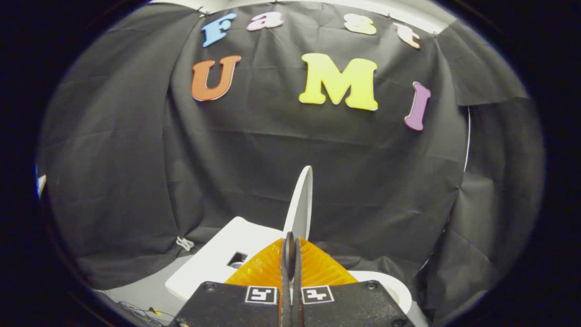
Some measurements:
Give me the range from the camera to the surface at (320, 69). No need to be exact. 76 cm
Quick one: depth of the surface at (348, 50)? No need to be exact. 70 cm
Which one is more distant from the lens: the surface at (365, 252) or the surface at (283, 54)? the surface at (365, 252)
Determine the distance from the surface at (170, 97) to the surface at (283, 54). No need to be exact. 77 cm
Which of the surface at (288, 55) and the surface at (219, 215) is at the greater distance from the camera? the surface at (219, 215)
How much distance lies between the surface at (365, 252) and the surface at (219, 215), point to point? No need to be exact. 110 cm
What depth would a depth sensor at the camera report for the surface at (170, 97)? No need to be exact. 84 cm
